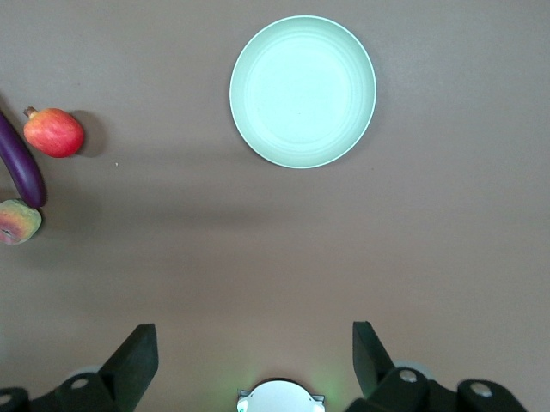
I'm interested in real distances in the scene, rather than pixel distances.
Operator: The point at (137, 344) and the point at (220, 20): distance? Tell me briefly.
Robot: Just about 51.2 cm.
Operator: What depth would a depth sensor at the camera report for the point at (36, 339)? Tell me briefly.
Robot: Close to 72.1 cm.
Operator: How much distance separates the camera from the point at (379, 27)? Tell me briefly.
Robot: About 49.6 cm.
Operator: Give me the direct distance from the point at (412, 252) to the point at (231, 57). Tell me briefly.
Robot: ~45.5 cm
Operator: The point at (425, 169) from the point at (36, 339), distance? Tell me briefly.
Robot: Straight line: 86.7 cm.
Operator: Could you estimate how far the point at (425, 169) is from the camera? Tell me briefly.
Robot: Roughly 55.3 cm.
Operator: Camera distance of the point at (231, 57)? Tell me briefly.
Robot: Somewhere near 52.3 cm.
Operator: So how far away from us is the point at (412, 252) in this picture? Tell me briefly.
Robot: Roughly 59.9 cm from the viewpoint.
